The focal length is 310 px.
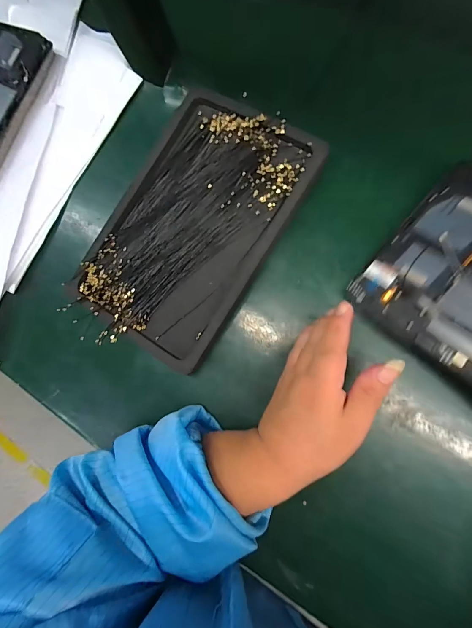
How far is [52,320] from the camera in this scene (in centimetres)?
32.1

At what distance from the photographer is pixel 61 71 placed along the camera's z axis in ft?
1.170

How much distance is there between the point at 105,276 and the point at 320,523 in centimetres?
29.6

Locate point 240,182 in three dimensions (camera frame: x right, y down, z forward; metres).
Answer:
(0.004, -0.124, 0.293)

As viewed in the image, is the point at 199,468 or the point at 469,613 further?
the point at 469,613

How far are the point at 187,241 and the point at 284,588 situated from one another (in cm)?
31.6

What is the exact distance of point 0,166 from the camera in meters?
0.359

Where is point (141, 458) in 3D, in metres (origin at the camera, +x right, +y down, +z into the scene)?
(-0.068, 0.104, 0.224)

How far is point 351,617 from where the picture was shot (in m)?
0.251

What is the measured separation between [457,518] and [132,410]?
295 mm

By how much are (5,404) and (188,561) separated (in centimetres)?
148.7

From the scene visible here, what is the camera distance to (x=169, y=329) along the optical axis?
296 millimetres

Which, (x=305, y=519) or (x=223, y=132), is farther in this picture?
(x=223, y=132)

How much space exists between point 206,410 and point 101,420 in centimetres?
11.1

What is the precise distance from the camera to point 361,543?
25.9cm

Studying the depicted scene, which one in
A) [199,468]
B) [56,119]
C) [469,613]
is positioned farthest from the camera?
[56,119]

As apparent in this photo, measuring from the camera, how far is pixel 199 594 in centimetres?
22.4

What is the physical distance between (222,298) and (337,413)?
137mm

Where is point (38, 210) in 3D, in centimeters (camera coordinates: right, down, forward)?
(-21.7, -11.3, 34.1)

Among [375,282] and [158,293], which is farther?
[158,293]

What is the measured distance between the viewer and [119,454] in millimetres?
233

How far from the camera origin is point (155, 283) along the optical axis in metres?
0.299

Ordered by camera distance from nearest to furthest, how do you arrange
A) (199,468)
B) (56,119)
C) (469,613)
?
1. (199,468)
2. (469,613)
3. (56,119)
